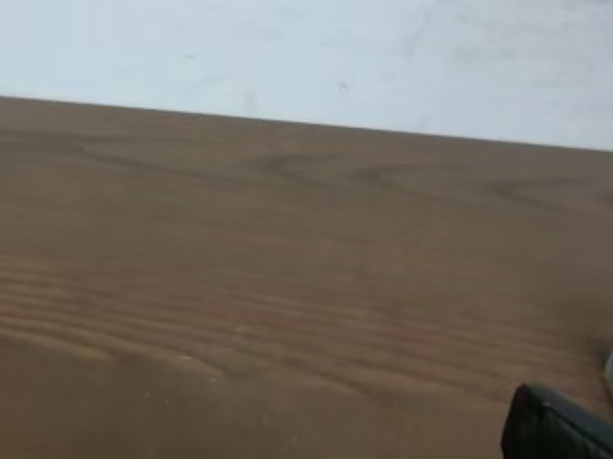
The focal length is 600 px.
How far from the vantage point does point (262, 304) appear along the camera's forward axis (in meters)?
0.377

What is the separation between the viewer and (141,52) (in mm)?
569

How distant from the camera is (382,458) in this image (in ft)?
0.976

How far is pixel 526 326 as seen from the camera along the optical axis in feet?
1.295

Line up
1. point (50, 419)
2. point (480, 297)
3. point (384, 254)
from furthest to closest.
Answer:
1. point (384, 254)
2. point (480, 297)
3. point (50, 419)

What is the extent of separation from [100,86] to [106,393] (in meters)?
0.385

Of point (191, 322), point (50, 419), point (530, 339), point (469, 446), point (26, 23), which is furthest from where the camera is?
point (26, 23)

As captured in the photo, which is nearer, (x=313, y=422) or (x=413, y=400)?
(x=313, y=422)

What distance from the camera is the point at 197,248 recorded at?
0.417 meters

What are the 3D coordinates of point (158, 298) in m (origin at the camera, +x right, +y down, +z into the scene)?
(-0.093, 0.043, 0.369)

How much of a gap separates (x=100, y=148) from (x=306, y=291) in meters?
0.256

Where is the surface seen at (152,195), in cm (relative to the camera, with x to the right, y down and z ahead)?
(-12.4, -2.7, 47.0)

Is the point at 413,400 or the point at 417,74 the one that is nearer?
the point at 413,400

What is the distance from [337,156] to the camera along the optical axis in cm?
56.3

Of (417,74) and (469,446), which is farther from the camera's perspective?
(417,74)

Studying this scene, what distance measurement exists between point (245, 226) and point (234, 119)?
0.199 metres

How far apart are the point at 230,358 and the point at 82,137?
31.0cm

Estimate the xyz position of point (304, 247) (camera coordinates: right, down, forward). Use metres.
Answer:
(-0.003, 0.012, 0.436)

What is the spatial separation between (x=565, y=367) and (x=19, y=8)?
0.542 meters

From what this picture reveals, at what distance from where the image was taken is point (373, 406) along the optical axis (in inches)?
12.75

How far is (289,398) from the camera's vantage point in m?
0.319

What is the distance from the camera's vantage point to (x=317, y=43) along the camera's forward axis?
22.35 inches

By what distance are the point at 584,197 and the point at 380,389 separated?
30.8cm
